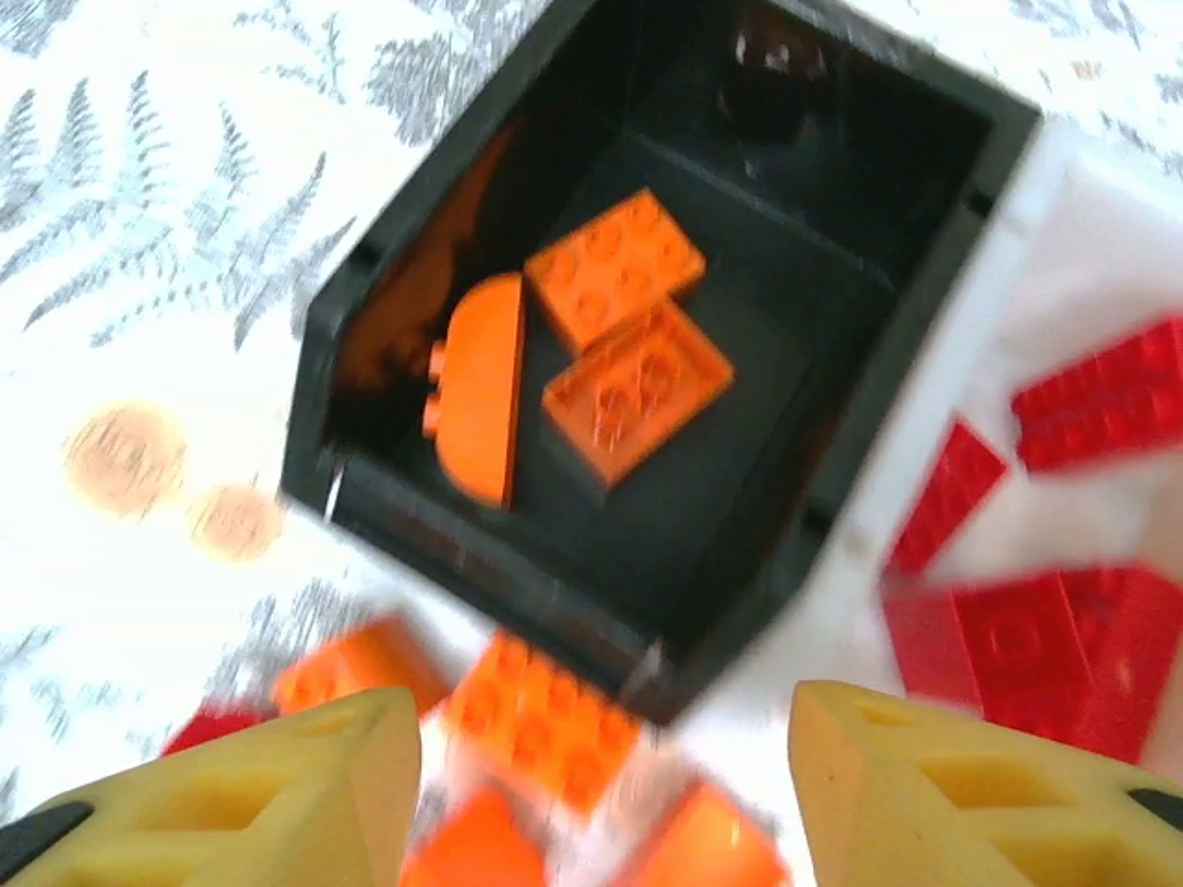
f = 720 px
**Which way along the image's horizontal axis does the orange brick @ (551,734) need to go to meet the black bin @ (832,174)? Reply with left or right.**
Right

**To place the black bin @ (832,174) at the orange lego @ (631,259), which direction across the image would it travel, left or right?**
Left

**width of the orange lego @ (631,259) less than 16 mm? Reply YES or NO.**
NO

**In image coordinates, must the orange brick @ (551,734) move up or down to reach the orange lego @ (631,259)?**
Up

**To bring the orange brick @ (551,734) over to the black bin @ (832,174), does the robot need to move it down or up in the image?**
Up

